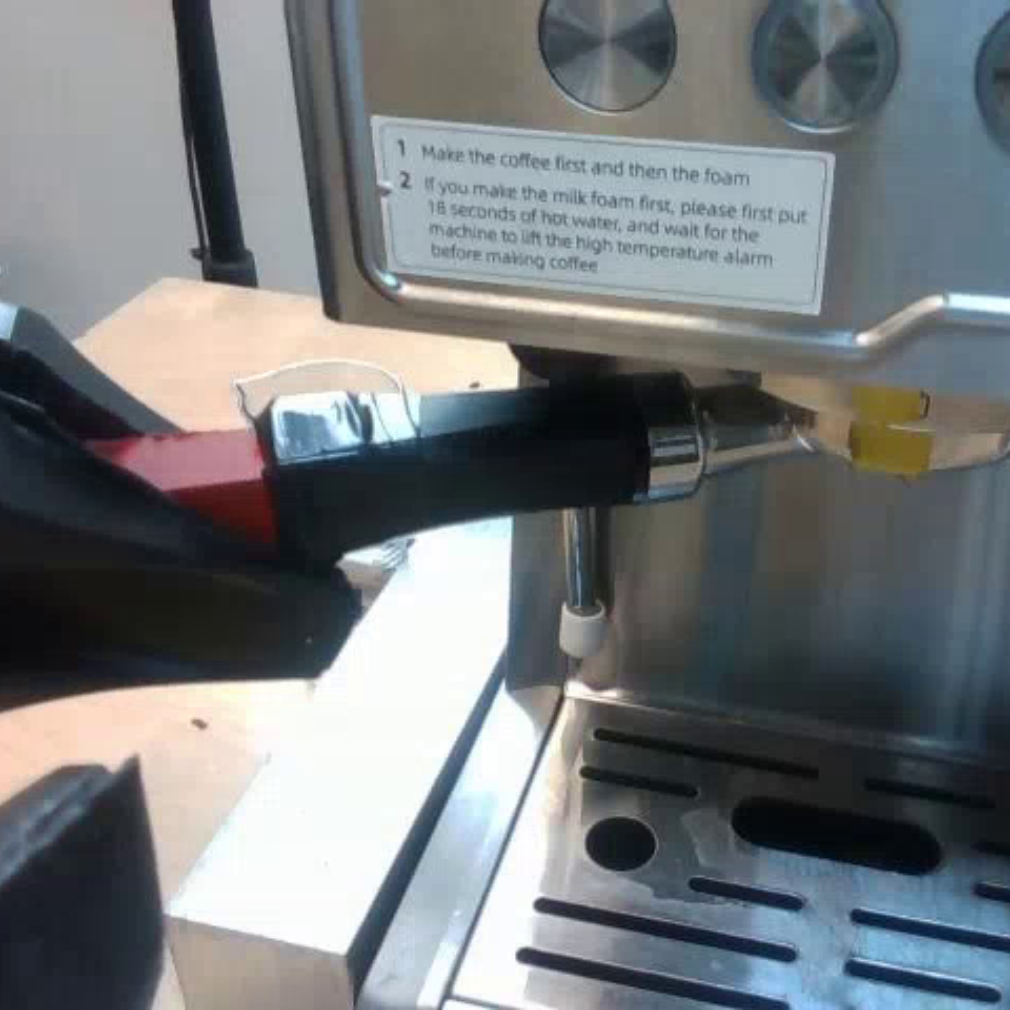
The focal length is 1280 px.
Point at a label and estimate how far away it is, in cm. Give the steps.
Pixel: (607, 211)
Opposite edges: (379, 198), (828, 235)
Span in the image = sqrt((828 - 379)^2 + (235 - 198)^2) = 451 px
Real span ≈ 6.9 cm
Depth = focal length * real span / span in the image = 1280 * 6.9 / 451 = 19.6 cm
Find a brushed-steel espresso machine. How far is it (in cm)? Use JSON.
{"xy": [785, 127], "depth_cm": 18.2}
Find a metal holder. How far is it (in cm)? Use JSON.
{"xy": [775, 436], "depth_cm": 26.2}
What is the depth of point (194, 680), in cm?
24.0
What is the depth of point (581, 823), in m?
0.348
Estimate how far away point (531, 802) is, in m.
0.355
